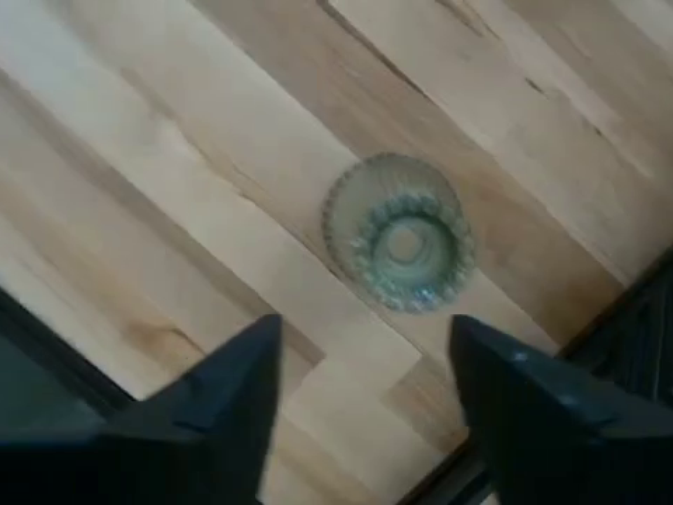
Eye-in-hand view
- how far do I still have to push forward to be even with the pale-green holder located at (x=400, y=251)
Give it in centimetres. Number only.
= 12.8
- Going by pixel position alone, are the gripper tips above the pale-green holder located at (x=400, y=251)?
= no
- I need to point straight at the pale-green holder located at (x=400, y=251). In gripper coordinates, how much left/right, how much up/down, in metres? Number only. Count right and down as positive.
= (0.025, 0.028)
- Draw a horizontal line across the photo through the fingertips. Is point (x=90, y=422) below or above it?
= below
